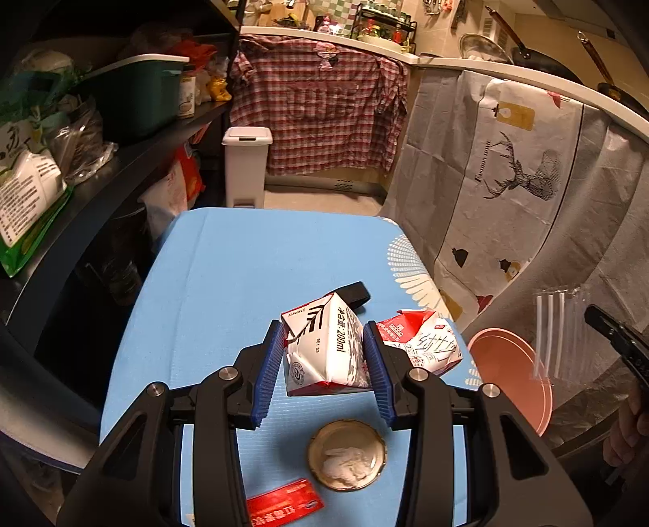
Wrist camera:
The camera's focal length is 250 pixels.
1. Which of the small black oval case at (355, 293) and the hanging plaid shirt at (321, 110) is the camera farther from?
the hanging plaid shirt
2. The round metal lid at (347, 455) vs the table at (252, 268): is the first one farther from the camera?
nope
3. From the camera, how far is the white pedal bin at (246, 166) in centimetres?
roughly 89.5 cm
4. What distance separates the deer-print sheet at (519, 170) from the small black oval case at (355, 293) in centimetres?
roughly 51.4 cm
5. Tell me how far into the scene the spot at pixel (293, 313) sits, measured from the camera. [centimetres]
roughly 12.5 cm
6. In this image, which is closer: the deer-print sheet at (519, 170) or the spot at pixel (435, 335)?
the spot at pixel (435, 335)
